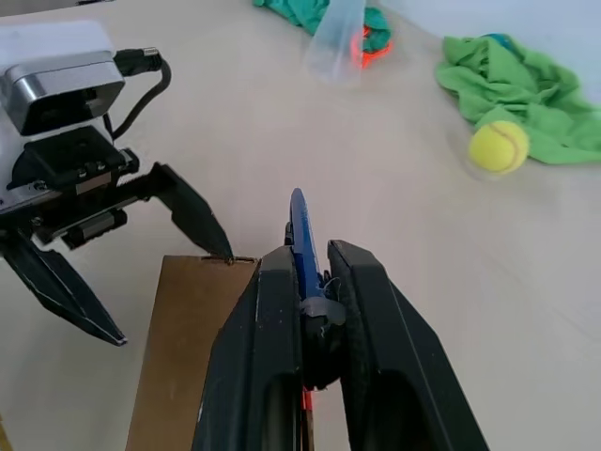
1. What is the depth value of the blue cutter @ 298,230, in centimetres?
Roughly 10.4 centimetres.
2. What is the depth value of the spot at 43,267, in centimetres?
Roughly 16.5 centimetres.
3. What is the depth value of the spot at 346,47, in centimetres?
Roughly 52.5 centimetres.
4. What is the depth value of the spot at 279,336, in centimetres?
Roughly 6.0 centimetres.
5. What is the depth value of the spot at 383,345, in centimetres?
Roughly 5.9 centimetres.
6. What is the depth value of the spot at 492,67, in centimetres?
Roughly 57.6 centimetres.
